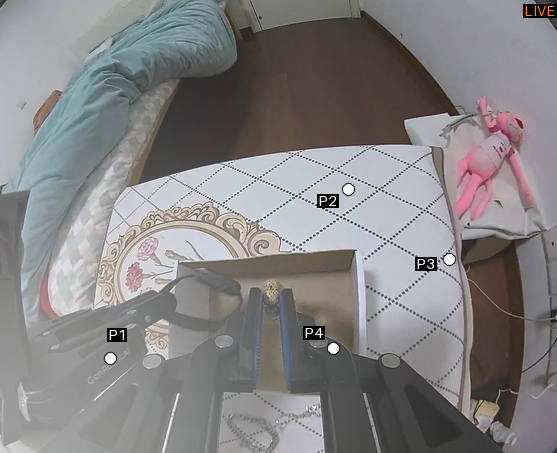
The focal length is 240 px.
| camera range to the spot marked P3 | 22 centimeters |
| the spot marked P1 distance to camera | 8 centimeters |
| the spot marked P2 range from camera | 28 centimeters |
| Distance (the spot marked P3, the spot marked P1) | 31 centimeters |
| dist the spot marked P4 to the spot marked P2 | 24 centimeters |
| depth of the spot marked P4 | 7 centimeters |
